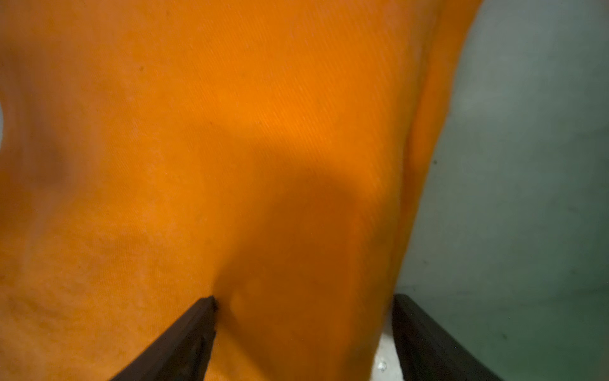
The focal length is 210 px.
depth to the spot at pixel [258, 215]: 8.8 centimeters
the spot at pixel [425, 190] range from camera: 9.0 centimeters
distance camera to the spot at pixel [477, 72]: 8.2 centimeters
nearer the camera, the spot at pixel [213, 303] or the spot at pixel [425, 368]: The spot at pixel [425, 368]
point-to-point distance the spot at pixel [73, 121]–the spot at pixel [425, 190]: 17.0 centimeters
distance camera to the spot at pixel [73, 121]: 10.6 centimeters
